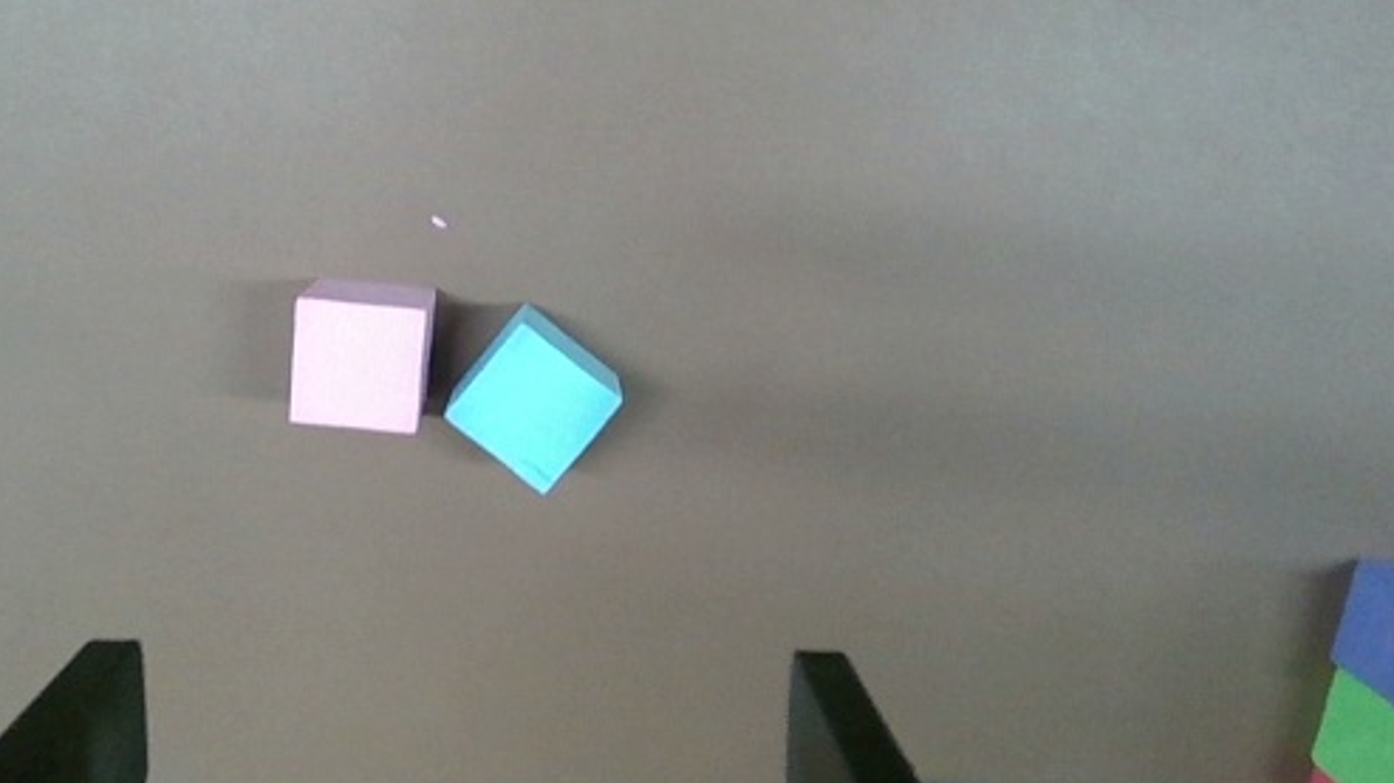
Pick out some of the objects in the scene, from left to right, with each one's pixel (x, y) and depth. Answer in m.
pink cube: [360, 349], 0.518 m
cyan cube: [535, 399], 0.517 m

